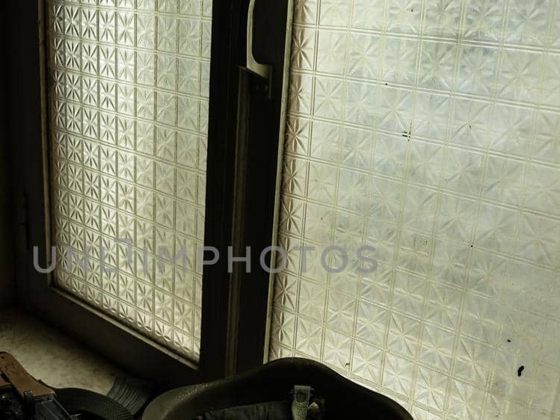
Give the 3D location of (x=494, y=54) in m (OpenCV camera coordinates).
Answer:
(0.23, -0.17, 0.85)

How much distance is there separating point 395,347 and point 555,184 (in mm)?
302

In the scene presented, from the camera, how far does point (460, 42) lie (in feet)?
2.86

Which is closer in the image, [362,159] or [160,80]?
[362,159]

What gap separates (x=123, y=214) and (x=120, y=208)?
14 millimetres

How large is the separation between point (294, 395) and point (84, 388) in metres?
0.53

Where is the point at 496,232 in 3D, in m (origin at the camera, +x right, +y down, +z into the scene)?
(0.24, 0.03, 0.88)

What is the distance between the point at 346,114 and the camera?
0.98 meters

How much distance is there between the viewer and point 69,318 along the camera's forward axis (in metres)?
1.53

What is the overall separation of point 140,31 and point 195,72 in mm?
141

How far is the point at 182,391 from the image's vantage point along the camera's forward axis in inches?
38.5

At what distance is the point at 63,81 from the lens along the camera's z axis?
140cm

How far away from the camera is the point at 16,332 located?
1558 millimetres

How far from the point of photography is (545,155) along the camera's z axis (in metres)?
0.83

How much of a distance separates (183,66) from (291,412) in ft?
1.79

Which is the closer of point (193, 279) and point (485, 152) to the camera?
point (485, 152)

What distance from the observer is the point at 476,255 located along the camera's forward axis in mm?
905

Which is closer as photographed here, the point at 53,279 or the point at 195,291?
the point at 195,291

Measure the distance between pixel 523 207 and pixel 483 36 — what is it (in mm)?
190

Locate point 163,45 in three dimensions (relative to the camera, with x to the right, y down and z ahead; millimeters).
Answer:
(-184, -258, 1188)

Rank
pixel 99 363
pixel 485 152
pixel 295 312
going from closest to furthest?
1. pixel 485 152
2. pixel 295 312
3. pixel 99 363

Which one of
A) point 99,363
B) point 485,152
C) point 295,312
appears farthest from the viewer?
point 99,363

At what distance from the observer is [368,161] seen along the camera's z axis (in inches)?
38.2
